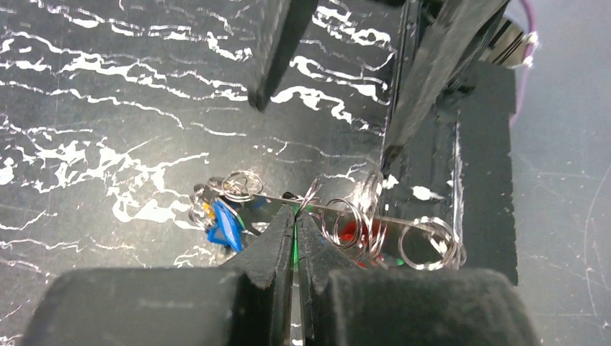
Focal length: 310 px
Which is the far one, the surface at x=529, y=265 or the surface at x=181, y=40?
A) the surface at x=529, y=265
B) the surface at x=181, y=40
B) the surface at x=181, y=40
Estimate the distance that separates the surface at x=416, y=167 and the surface at x=440, y=108.
A) 3.9 centimetres
B) 7.8 centimetres
B) 7.8 centimetres
The surface at x=440, y=108 or the surface at x=377, y=292: which one is farther away from the camera?
A) the surface at x=440, y=108
B) the surface at x=377, y=292
A) the surface at x=440, y=108
